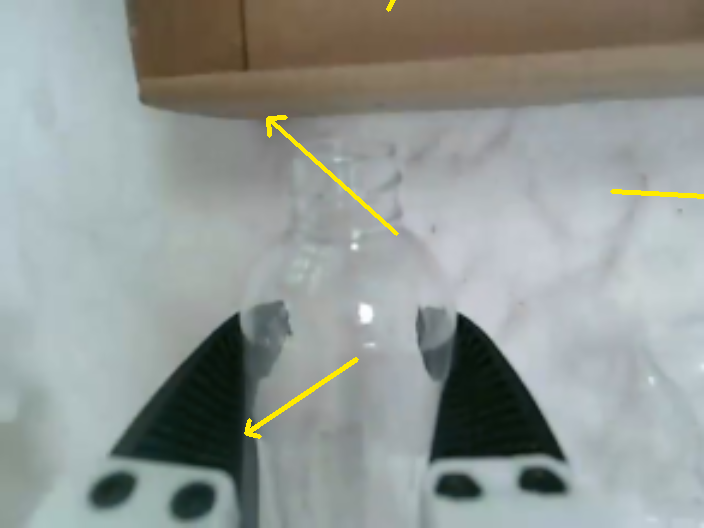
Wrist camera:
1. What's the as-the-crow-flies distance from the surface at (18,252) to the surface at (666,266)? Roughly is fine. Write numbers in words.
twenty-three centimetres
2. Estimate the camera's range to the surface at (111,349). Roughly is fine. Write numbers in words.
twenty centimetres
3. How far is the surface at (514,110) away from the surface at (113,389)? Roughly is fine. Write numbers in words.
eighteen centimetres
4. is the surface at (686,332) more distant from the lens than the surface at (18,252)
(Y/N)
N
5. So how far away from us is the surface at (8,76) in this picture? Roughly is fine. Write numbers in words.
nineteen centimetres
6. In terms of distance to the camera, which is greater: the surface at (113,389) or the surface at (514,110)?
the surface at (113,389)
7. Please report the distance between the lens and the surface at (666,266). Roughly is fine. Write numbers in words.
fourteen centimetres
